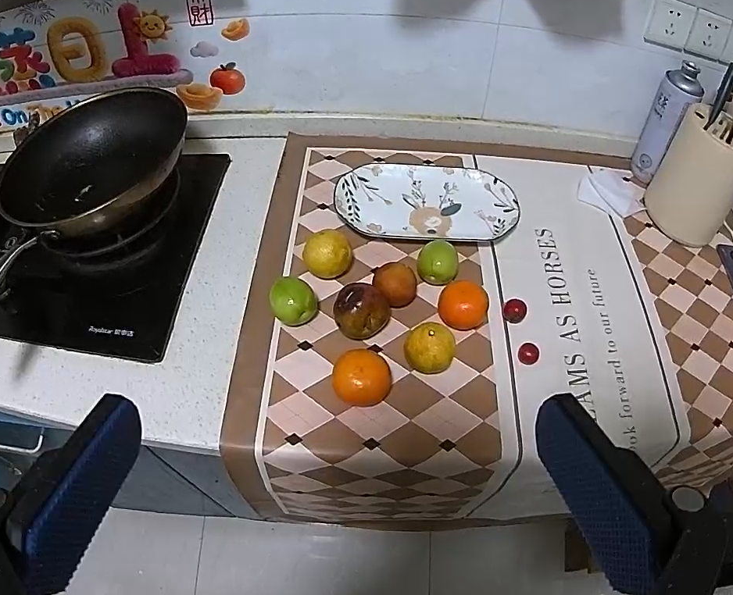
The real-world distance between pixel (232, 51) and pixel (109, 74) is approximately 246 millimetres.
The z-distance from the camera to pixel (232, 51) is 688 millimetres.
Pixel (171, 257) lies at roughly 641 millimetres from the camera.
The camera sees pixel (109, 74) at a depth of 706 millimetres.
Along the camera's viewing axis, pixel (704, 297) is 627 millimetres out.
